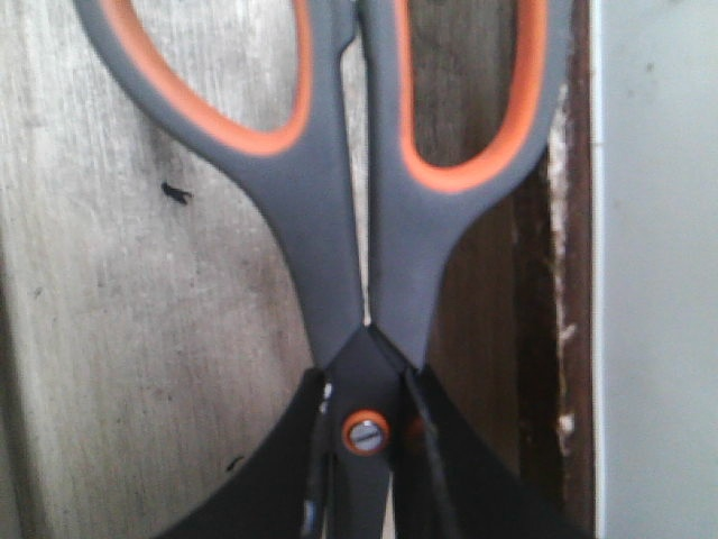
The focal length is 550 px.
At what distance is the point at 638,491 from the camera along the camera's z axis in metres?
0.111

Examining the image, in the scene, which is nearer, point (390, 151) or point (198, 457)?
point (390, 151)

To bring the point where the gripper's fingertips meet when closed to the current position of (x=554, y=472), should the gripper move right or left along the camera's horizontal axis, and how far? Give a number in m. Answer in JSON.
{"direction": "right", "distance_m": 0.039}

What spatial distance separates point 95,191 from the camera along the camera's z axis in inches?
5.89

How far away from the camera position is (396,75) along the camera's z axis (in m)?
0.098

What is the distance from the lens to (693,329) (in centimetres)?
10.6

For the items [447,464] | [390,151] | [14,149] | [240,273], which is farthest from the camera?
[240,273]

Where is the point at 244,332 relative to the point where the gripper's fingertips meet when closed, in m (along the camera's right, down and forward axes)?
(-0.037, -0.009, 0.050)

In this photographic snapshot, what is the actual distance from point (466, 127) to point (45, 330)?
0.483ft

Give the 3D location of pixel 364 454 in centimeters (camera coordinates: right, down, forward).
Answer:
(0.0, 3.9, 10.9)

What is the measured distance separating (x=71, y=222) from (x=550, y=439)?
0.427 ft

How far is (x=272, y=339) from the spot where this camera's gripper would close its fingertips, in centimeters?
6.2

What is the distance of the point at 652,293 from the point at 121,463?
0.144 m

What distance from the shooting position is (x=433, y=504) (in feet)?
0.229

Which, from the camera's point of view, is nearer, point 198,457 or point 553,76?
point 553,76

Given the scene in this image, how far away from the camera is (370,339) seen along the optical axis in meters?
0.112

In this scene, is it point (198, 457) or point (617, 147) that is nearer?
point (617, 147)

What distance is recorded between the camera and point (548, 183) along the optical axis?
0.114 metres

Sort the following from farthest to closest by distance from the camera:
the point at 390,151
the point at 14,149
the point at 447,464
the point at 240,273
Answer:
the point at 240,273
the point at 14,149
the point at 390,151
the point at 447,464

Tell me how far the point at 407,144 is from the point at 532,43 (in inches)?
1.12

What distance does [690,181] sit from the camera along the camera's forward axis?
10.5 cm

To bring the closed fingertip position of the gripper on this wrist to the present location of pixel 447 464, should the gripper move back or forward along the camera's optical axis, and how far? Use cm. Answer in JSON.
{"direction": "back", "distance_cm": 3.8}

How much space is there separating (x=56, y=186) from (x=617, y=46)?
0.450 feet

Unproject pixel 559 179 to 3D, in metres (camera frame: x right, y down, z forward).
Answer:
(0.040, -0.016, 0.113)

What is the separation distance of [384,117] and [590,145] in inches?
1.73

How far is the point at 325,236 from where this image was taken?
0.104 m

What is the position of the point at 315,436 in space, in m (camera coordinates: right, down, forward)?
(-0.007, 0.028, 0.087)
